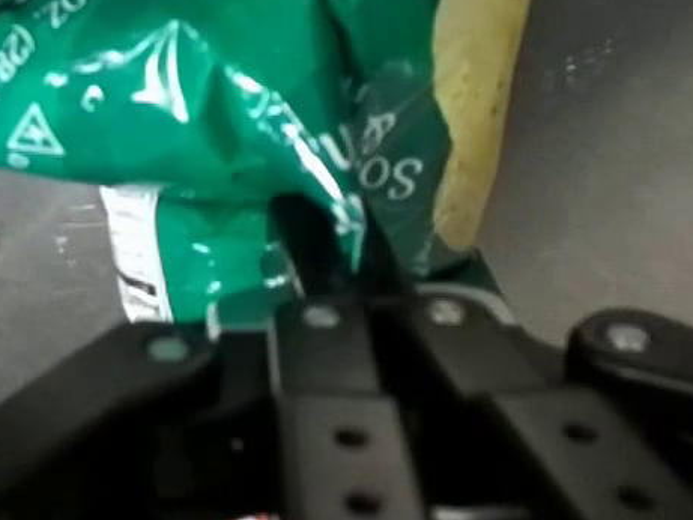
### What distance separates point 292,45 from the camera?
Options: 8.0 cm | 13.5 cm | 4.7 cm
13.5 cm

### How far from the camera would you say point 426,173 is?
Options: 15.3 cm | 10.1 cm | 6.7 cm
15.3 cm

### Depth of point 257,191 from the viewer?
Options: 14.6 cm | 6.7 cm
14.6 cm

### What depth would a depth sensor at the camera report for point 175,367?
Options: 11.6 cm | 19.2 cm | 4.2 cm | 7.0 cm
11.6 cm

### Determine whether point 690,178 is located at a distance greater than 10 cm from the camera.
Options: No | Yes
Yes

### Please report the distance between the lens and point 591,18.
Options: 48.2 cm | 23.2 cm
23.2 cm

